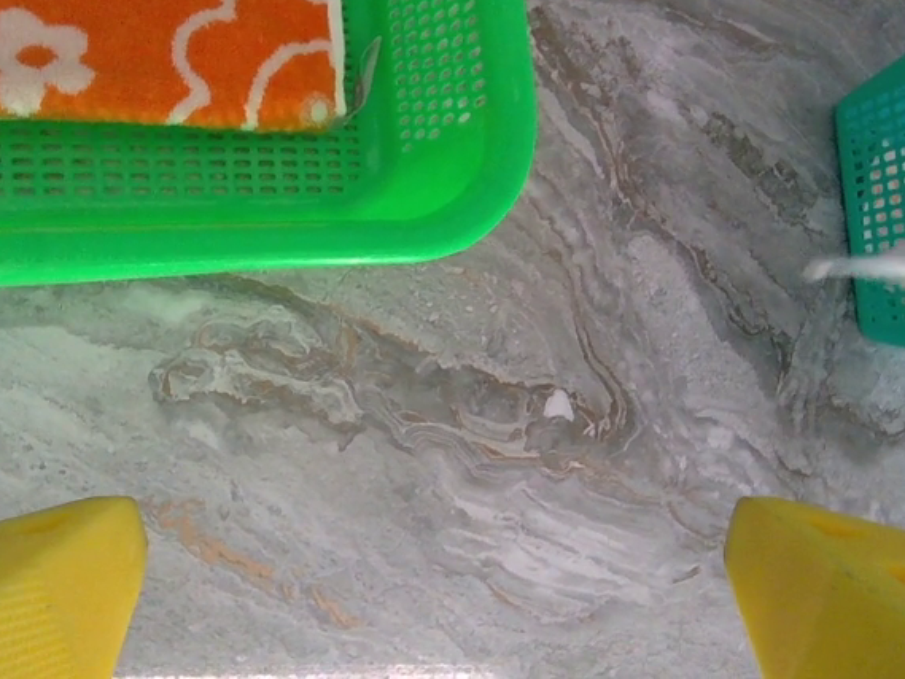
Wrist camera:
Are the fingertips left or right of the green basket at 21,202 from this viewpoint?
Right
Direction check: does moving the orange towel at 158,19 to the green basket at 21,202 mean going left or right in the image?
Left
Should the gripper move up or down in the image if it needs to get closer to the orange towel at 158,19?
Up
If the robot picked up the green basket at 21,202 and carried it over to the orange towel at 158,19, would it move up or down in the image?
Up
